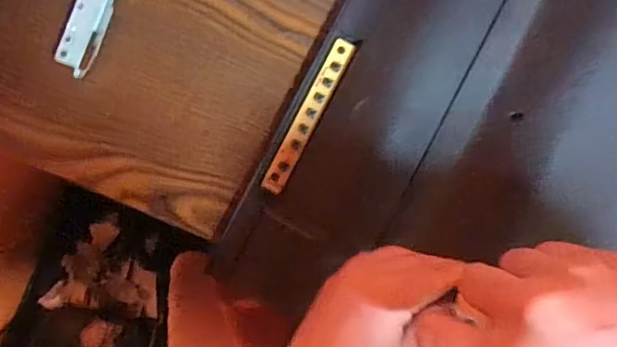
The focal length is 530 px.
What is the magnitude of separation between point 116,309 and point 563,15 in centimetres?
78.7

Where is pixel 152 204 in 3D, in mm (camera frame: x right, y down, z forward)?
(-115, 23, 388)

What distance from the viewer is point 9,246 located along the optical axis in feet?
2.780

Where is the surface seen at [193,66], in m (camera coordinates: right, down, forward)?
(-0.085, -0.079, 0.388)

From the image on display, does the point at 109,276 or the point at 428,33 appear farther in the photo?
the point at 109,276

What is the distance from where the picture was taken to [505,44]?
0.361m

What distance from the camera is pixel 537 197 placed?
0.354 meters

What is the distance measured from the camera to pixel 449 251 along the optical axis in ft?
1.172

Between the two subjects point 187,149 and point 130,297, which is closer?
point 187,149

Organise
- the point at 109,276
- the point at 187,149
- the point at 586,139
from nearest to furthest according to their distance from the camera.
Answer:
the point at 586,139 → the point at 187,149 → the point at 109,276

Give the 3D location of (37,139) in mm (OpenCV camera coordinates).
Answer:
(-189, -24, 368)

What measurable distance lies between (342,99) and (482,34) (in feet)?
0.346

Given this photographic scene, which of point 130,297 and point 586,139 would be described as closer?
point 586,139

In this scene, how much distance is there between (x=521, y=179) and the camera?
1.169 feet

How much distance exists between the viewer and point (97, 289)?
2.816 ft

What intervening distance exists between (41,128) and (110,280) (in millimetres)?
553

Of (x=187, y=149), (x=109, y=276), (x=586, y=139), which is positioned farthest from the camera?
(x=109, y=276)

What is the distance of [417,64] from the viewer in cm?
37.4

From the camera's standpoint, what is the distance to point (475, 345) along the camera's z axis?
0.643 feet

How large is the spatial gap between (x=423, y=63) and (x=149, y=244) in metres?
0.639

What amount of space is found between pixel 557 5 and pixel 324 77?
0.164 m

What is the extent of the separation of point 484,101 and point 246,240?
0.192m

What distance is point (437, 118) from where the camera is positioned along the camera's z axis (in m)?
0.364
